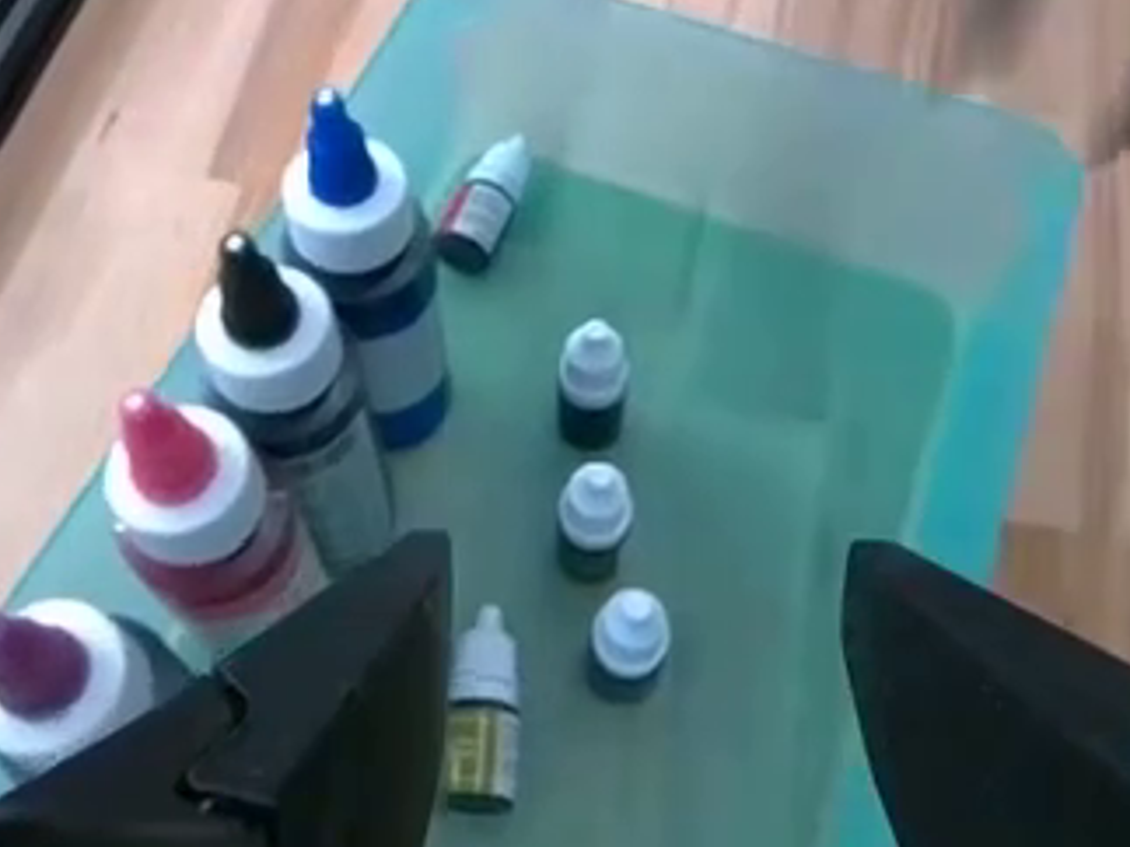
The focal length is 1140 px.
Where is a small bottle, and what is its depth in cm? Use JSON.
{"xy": [484, 666], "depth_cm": 27.7}
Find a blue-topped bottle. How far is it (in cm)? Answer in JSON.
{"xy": [362, 246], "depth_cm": 24.7}
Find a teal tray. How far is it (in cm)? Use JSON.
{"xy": [806, 218], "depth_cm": 35.5}
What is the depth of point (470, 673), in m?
0.28
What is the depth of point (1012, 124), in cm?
29.8
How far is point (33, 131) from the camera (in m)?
0.38
